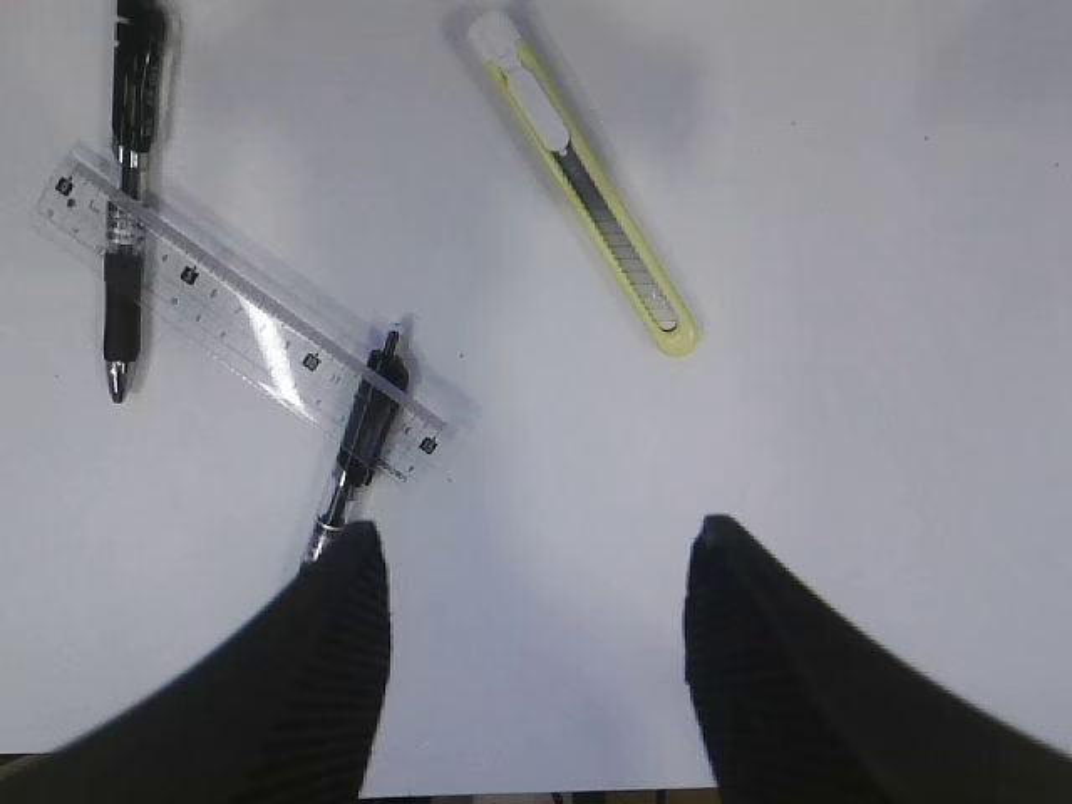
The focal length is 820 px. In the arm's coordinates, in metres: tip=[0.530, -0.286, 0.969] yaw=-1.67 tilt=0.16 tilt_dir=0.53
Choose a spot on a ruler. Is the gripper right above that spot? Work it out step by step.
Ruler: pixel (203, 288)
Spot straight below the gripper: (567, 298)
Gap right in the picture ≈ -0.124 m
Gap up in the picture ≈ 0.003 m
Picture right, in the arm's axes = (cos(yaw), sin(yaw)) = (cos(-1.67), sin(-1.67)) = (-0.099, -0.995)
Picture up, in the arm's axes = (-sin(yaw), cos(yaw)) = (0.995, -0.099)
Move = gap right × picture right + gap up × picture up = -0.124 × (-0.099, -0.995) + 0.003 × (0.995, -0.099) = (0.015, 0.123) m
New position = tip + move = (0.530, -0.286) + (0.015, 0.123) = (0.545, -0.163) m
Length of the move = √(0.015² + 0.123²) = 0.124 m
Lined up (within 0.02 m)? 0.124 ≥ 0.02, so no
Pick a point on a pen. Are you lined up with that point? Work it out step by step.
Pen: pixel (146, 41)
Spot straight below the gripper: (567, 298)
Gap right in the picture ≈ -0.138 m
Gap up in the picture ≈ 0.082 m
Picture right, in the arm's axes = (cos(yaw), sin(yaw)) = (cos(-1.67), sin(-1.67)) = (-0.099, -0.995)
Picture up, in the arm's axes = (-sin(yaw), cos(yaw)) = (0.995, -0.099)
Move = gap right × picture right + gap up × picture up = -0.138 × (-0.099, -0.995) + 0.082 × (0.995, -0.099) = (0.095, 0.129) m
New position = tip + move = (0.530, -0.286) + (0.095, 0.129) = (0.625, -0.157) m
Length of the move = √(0.095² + 0.129²) = 0.160 m
Lined up (within 0.02 m)? 0.160 ≥ 0.02, so no
